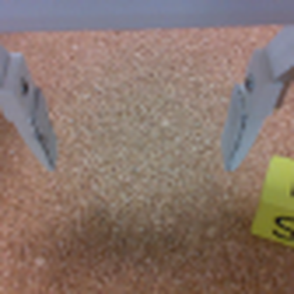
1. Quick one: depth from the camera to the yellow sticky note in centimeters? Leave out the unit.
20.2
